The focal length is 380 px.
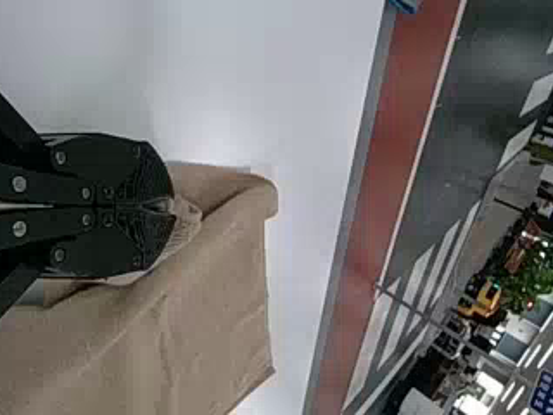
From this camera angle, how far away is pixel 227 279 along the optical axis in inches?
19.24

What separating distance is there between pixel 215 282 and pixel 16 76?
30.3 cm

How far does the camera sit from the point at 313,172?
0.539m

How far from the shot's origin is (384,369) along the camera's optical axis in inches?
240.40

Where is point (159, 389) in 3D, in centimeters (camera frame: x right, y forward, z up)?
(-14.5, 47.5, -22.8)

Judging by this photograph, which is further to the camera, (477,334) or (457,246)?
(477,334)

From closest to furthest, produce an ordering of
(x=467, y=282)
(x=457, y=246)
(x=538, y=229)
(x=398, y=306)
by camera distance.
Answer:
(x=398, y=306), (x=457, y=246), (x=467, y=282), (x=538, y=229)

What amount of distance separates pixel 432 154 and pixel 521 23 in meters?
1.791

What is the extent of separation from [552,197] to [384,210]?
321.52 inches

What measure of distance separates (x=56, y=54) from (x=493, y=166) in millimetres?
6513

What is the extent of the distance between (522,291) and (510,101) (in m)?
6.691

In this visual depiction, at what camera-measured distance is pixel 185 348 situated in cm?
48.7

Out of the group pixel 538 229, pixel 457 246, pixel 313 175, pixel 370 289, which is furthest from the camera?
pixel 538 229

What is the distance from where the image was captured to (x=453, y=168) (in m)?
4.051

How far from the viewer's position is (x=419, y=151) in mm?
3061

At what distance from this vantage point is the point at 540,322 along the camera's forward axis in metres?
10.078

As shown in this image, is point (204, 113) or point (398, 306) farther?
point (398, 306)

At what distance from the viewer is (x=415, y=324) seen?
6396mm

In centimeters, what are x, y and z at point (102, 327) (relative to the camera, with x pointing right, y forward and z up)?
(-16.2, 36.0, -11.3)

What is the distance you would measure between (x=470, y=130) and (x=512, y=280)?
24.137 feet

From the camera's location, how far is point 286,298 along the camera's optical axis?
25.58 inches

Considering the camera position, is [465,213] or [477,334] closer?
[465,213]

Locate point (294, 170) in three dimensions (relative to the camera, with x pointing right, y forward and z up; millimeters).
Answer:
(25, 507, 50)
